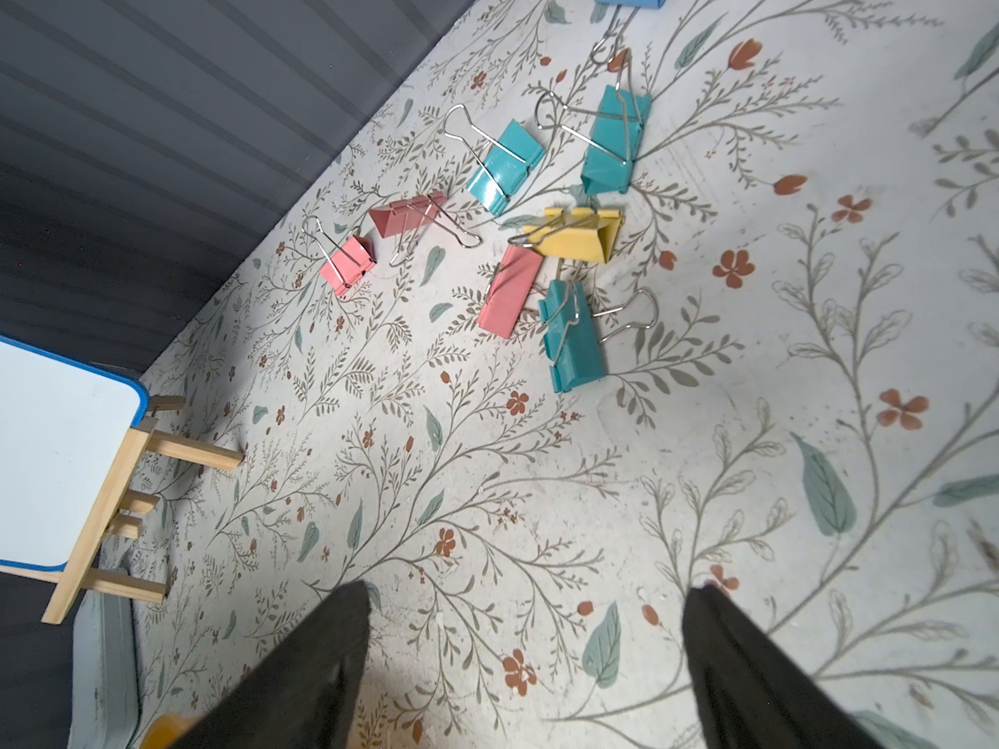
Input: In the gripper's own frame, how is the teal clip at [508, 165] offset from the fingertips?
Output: Left 1.6 centimeters, then up 7.5 centimeters, then forward 23.6 centimeters
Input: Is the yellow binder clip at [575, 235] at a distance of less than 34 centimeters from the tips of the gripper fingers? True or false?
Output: True
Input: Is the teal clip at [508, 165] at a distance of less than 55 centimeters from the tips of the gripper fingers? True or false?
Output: True
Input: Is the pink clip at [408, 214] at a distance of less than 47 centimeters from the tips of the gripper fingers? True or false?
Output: True
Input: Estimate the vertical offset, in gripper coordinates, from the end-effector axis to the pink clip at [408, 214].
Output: Up 4.6 centimeters
